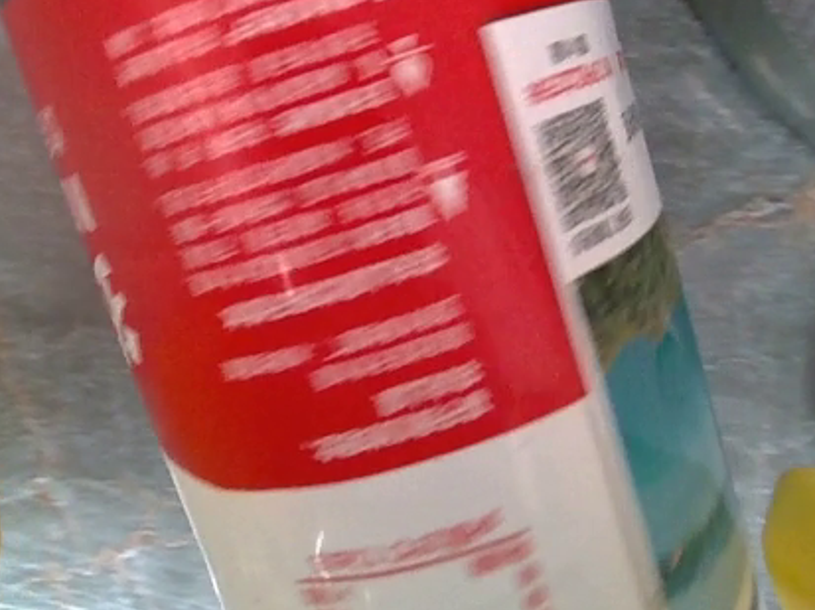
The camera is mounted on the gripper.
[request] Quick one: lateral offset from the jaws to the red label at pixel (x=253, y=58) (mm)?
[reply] 11 millimetres to the left
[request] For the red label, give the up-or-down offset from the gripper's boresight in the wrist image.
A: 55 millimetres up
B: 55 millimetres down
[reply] A
